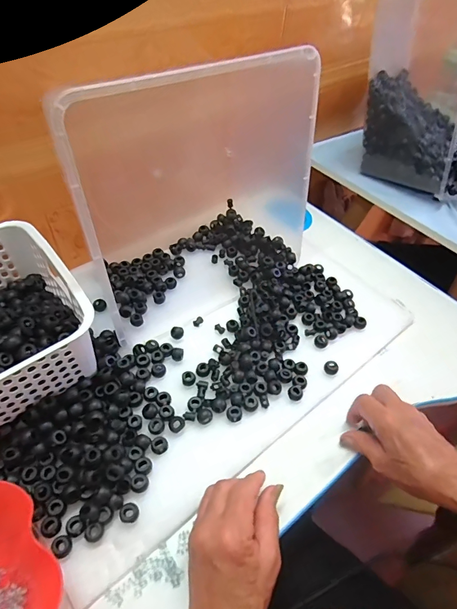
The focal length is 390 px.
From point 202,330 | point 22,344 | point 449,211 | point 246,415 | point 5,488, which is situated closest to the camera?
point 5,488

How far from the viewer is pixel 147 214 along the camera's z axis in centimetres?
57.7

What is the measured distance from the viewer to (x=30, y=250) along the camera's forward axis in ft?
1.572

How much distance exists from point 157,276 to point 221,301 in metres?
0.101

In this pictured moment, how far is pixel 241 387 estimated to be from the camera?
0.459 metres

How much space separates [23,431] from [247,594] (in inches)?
10.20

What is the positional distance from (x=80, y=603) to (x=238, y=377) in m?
0.257

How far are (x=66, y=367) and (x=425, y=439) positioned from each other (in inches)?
14.19

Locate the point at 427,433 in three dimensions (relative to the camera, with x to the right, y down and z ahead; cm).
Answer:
(18.9, 12.3, 36.9)

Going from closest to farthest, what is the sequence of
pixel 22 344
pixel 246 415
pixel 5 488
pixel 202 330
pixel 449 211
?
pixel 5 488, pixel 22 344, pixel 246 415, pixel 202 330, pixel 449 211

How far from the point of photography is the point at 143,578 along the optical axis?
0.349m

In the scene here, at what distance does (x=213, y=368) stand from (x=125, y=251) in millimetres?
230

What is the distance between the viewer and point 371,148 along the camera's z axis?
0.663 meters

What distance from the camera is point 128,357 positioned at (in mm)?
471

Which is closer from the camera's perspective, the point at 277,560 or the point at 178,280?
the point at 277,560

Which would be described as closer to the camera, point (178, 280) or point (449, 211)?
point (178, 280)

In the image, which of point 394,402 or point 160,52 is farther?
point 160,52

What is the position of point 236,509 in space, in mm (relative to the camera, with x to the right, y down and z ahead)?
(6, 175, 330)

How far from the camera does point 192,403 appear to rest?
44.4 cm

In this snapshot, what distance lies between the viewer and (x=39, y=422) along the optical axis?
400 mm

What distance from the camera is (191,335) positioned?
1.689 ft

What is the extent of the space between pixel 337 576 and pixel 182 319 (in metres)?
0.373

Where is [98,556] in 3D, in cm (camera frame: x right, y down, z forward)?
(-11.9, 23.2, 35.6)
